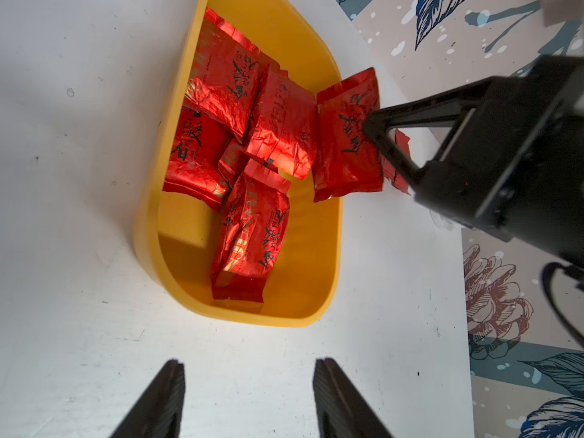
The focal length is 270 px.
The distance from the camera to the spot at pixel 491,221 is one hundred twenty-five millimetres.
The spot at pixel 127,42 sits one hundred eighty-five millimetres from the camera.
Along the camera's viewing axis, the spot at pixel 101,45 is one hundred seventy-two millimetres out.
Seen from the camera, the spot at pixel 67,31 lies at a depth of one hundred fifty-seven millimetres.
The spot at pixel 101,45 and the spot at pixel 524,227 are two hundred fifty-nine millimetres apart.
Ranking the spot at pixel 162,330 and the spot at pixel 524,227 by depth, the farther comes out as the spot at pixel 162,330.
Seen from the camera, the spot at pixel 126,202 lies at a depth of one hundred seventy-two millimetres.
